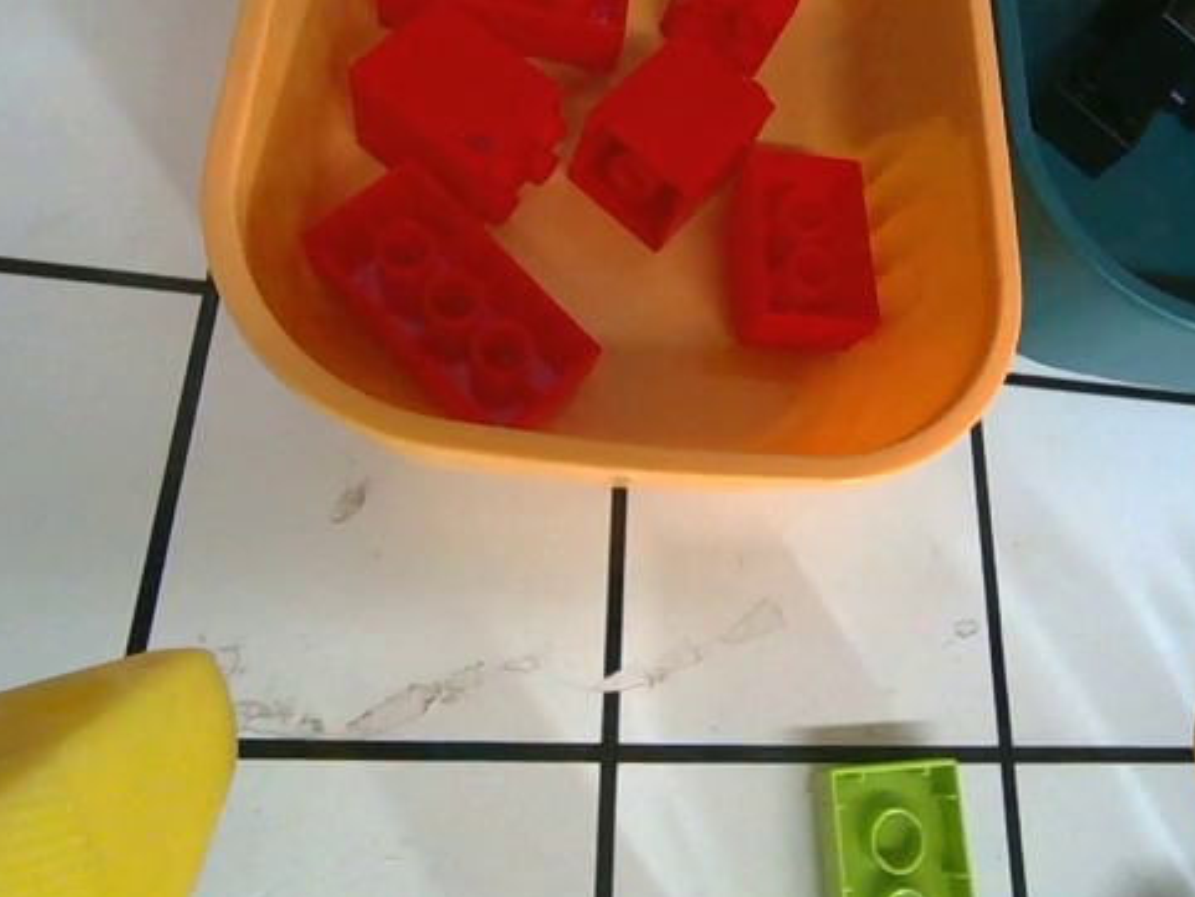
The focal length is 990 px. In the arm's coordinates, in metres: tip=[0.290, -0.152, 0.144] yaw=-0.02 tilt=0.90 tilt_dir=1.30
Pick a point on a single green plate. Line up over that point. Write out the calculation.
Single green plate: pixel (895, 848)
Where the gripper would land: (521, 730)
Error right in the image ≈ 0.084 m
Error up in the image ≈ -0.024 m
Image right, in the arm's axes = (cos(yaw), sin(yaw)) = (cos(-0.02), sin(-0.02)) = (1.000, -0.020)
Image up, in the arm's axes = (-sin(yaw), cos(yaw)) = (0.020, 1.000)
Move = error right × image right + error up × image up = 0.084 × (1.000, -0.020) + (-0.024) × (0.020, 1.000) = (0.084, -0.026) m
New position = tip + move = (0.290, -0.152) + (0.084, -0.026) = (0.374, -0.178) m
Length of the move = √(0.084² + (-0.026)²) = 0.088 m
Lined up to begin with (within 0.02 m)? 0.088 ≥ 0.02, so no
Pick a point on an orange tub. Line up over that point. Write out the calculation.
Orange tub: pixel (967, 364)
Where the gripper would land: (521, 730)
Error right in the image ≈ 0.080 m
Error up in the image ≈ 0.072 m
Image right, in the arm's axes = (cos(yaw), sin(yaw)) = (cos(-0.02), sin(-0.02)) = (1.000, -0.020)
Image up, in the arm's axes = (-sin(yaw), cos(yaw)) = (0.020, 1.000)
Move = error right × image right + error up × image up = 0.080 × (1.000, -0.020) + 0.072 × (0.020, 1.000) = (0.081, 0.070) m
New position = tip + move = (0.290, -0.152) + (0.081, 0.070) = (0.371, -0.082) m
Length of the move = √(0.081² + 0.070²) = 0.107 m
Lined up to begin with (within 0.02 m)? 0.107 ≥ 0.02, so no
